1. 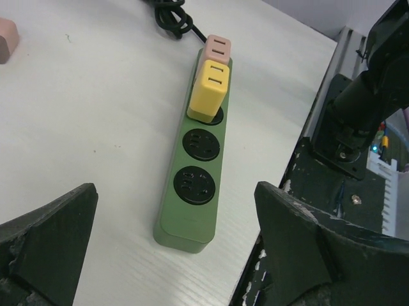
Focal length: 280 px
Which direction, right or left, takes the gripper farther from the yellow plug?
left

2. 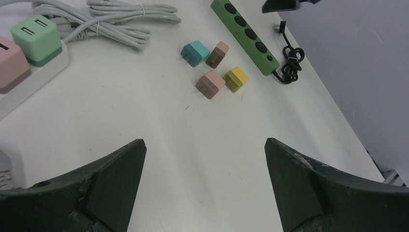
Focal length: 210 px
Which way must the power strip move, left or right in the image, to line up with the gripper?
right

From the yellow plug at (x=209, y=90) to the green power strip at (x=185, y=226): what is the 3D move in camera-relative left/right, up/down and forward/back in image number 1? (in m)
left 0.022 / down 0.112 / back 0.028

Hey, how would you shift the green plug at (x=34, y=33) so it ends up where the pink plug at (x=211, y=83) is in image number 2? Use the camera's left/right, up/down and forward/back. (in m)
right 0.196 / down 0.029 / forward 0.165

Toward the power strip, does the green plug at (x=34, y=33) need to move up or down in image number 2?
down

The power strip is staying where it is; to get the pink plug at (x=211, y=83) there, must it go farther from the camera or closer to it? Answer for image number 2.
closer

